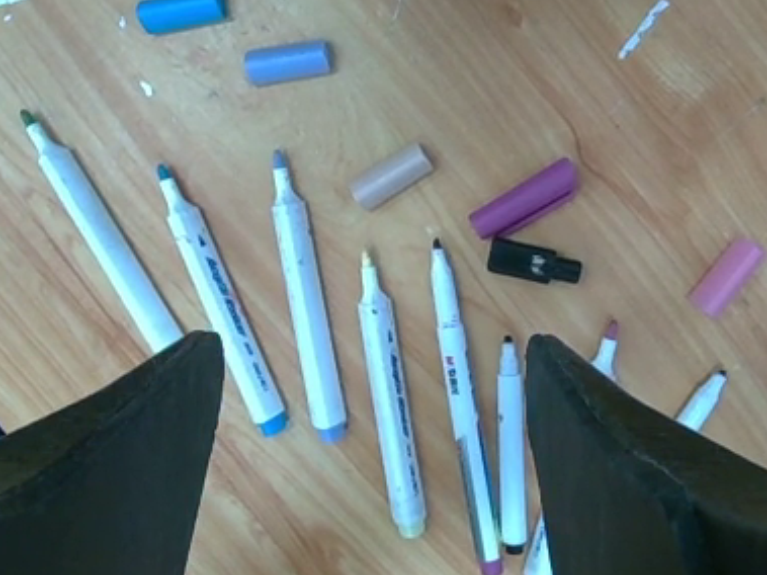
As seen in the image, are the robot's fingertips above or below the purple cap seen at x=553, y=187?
In the image, the robot's fingertips are below the purple cap seen at x=553, y=187.
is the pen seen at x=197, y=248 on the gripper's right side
No
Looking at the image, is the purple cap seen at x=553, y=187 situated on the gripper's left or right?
Relative to my fingers, the purple cap seen at x=553, y=187 is on my right.
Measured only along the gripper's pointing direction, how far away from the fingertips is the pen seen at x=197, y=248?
Ignoring sideways offset, the pen seen at x=197, y=248 is ahead of the fingertips along the gripper's axis by 4.4 inches.
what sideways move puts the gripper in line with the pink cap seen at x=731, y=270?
The side-to-side move that centers the gripper on the pink cap seen at x=731, y=270 is 4.9 inches right.
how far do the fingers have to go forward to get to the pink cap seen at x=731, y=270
Depth-wise, along the approach, the pink cap seen at x=731, y=270 lies in front of the fingers by 3.9 inches.
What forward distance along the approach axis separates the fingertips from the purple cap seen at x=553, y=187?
The approach-axis offset between the TCP and the purple cap seen at x=553, y=187 is 4.8 inches.
